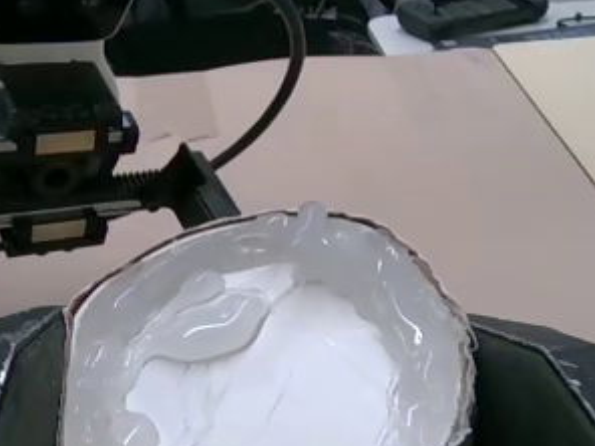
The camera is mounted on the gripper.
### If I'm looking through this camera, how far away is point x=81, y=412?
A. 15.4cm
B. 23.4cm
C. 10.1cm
C.

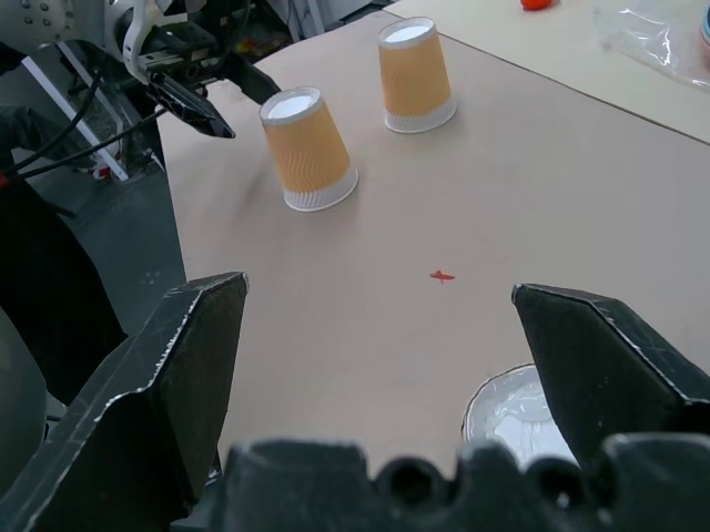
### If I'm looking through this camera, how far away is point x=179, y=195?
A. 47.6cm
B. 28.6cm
A.

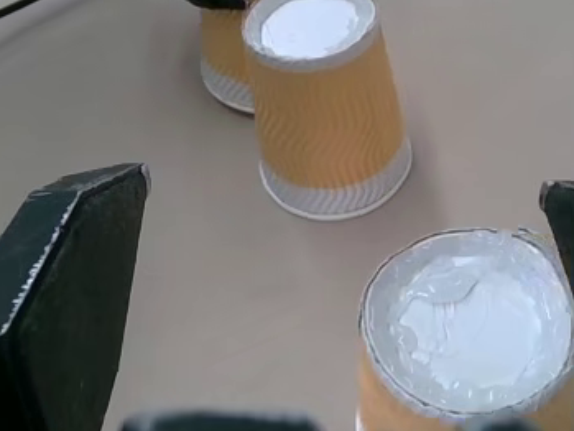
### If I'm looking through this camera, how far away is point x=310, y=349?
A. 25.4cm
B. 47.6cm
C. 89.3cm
A.

